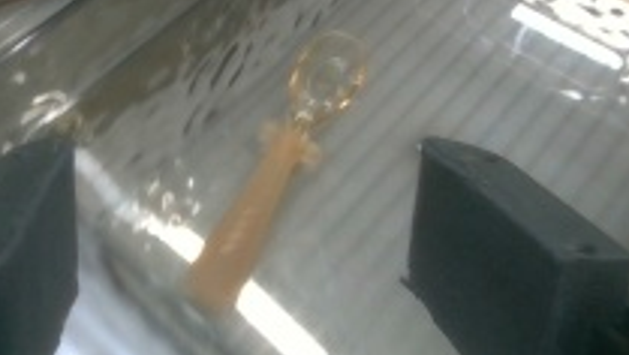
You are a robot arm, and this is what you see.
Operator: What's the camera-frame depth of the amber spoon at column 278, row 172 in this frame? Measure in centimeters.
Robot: 26.9 cm
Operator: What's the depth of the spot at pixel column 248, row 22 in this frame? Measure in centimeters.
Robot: 25.5 cm
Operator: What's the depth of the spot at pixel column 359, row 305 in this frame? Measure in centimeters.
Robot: 24.8 cm
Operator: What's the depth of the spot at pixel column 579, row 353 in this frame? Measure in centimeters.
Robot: 7.9 cm
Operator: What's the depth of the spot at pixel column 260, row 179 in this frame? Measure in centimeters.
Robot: 26.6 cm
